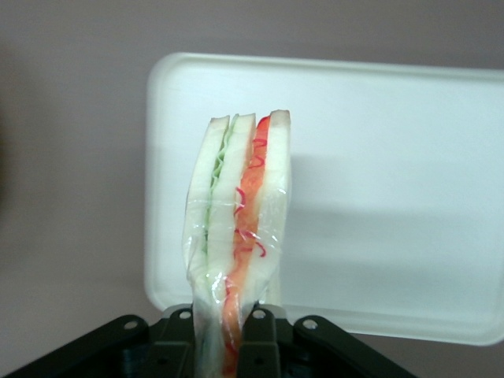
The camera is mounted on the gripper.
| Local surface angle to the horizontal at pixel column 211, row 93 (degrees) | 1 |
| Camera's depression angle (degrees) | 82 |
